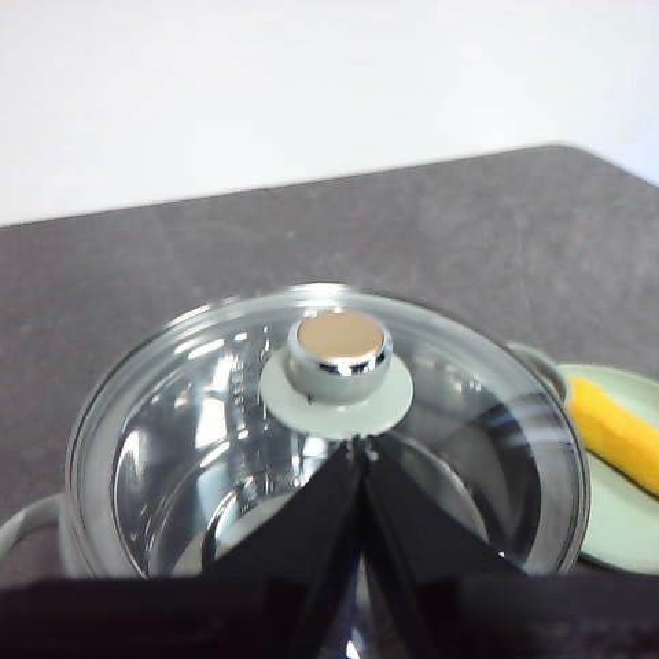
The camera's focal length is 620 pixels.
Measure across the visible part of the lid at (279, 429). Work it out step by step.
Actual size ≈ 24.1 cm
Opposite edges: (74, 431), (571, 427)
Size in the image = sqrt((571 - 74)^2 + (431 - 427)^2) = 497 px
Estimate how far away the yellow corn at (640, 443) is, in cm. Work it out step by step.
Actual size ≈ 3.9 cm
Opposite edges: (621, 470), (653, 426)
Size in the image = sqrt((653 - 621)^2 + (470 - 426)^2) = 54 px
Depth = focal length * actual size / size in the image = 620 * 3.9 / 54 = 44.8 cm
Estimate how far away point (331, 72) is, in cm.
78.4
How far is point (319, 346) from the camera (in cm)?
26.5
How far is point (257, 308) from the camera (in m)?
0.374
